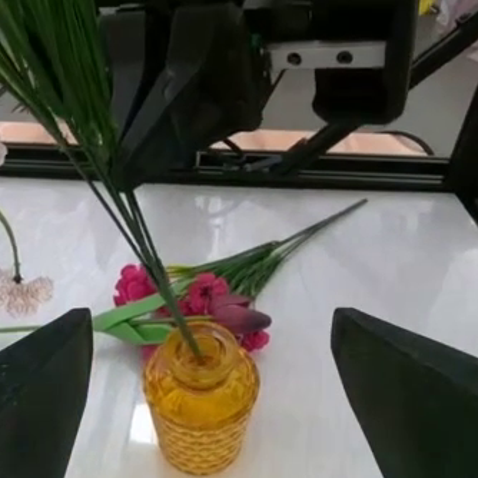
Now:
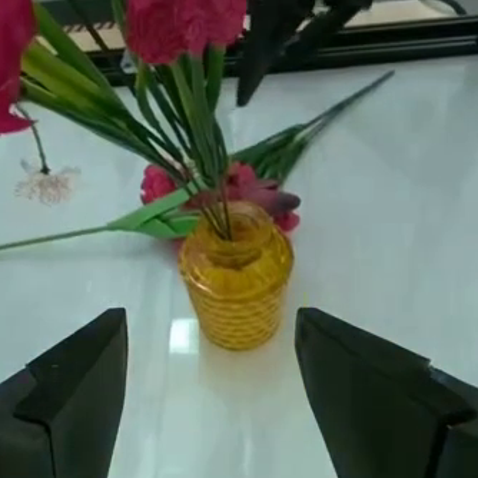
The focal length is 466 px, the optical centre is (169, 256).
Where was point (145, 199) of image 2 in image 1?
[117, 301]
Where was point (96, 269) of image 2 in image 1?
hidden
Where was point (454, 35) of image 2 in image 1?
[422, 173]
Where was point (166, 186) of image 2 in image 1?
[140, 290]
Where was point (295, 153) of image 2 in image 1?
[270, 270]
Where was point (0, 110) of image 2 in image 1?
moved
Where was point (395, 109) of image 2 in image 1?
[367, 235]
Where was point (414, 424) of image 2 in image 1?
on the gripper
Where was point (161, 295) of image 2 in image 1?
[122, 403]
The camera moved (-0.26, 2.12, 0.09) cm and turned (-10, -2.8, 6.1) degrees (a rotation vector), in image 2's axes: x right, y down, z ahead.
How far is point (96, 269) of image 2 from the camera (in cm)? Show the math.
Match in image 1: hidden, so can't triangulate
Depth ≈ 40.3 cm
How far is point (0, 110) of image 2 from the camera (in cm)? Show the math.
Match in image 1: it moved, so can't triangulate
Depth ≈ 8.0 cm
